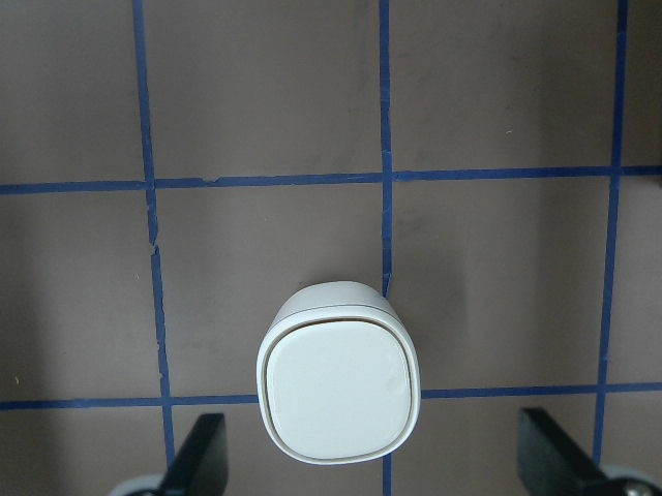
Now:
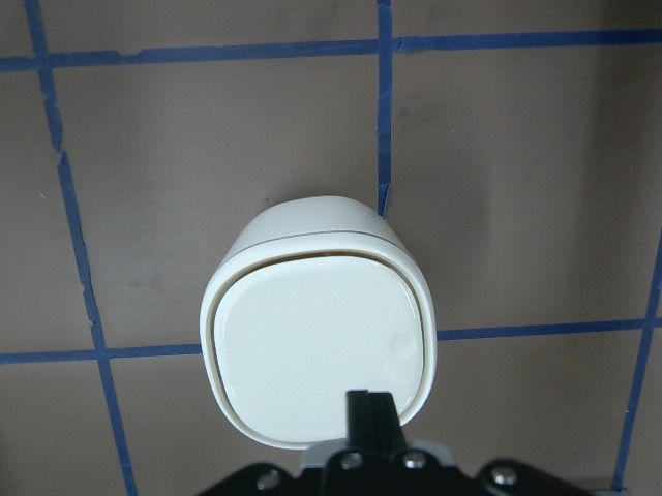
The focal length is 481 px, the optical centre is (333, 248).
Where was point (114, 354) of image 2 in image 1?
[175, 402]
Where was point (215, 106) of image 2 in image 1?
[267, 216]
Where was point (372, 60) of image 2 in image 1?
[378, 186]
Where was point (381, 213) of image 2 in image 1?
[384, 295]
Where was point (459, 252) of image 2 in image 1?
[445, 326]
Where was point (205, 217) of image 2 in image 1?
[253, 295]
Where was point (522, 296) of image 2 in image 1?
[497, 362]
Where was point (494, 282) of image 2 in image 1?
[474, 350]
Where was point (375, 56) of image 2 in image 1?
[380, 183]
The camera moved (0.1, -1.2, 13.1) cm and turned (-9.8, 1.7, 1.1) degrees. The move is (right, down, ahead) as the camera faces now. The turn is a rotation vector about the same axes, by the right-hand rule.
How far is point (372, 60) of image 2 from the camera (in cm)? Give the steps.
Same point in image 1: (378, 186)
Lens distortion: small
With the camera's turn undone = (378, 186) rotated by (9.8, -1.7, -1.1) degrees = (363, 99)
Parallax in y = 99 - 60 = 39 px
Pixels from centre = 99 - 248 = -149 px
Depth = (focal length × move down - pixels from centre × move ahead) / parallax = (481 × (-1.2) - (-149) × 13.1) / 39 = (-577.2 - (-1951.9)) / 39 = 1374.7 / 39 = 35.2 cm
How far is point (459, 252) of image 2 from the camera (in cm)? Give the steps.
Same point in image 1: (445, 326)
Lens distortion: small
With the camera's turn undone = (445, 326) rotated by (9.8, -1.7, -1.1) degrees = (429, 241)
Parallax in x = 429 - 459 = -30 px
Pixels from centre = 429 - 333 = 96 px
Depth = (focal length × move right - pixels from centre × move ahead) / parallax = (481 × 0.1 - 96 × 13.1) / (-30) = (48.1 - 1257.6) / (-30) = -1209.5 / (-30) = 40.3 cm
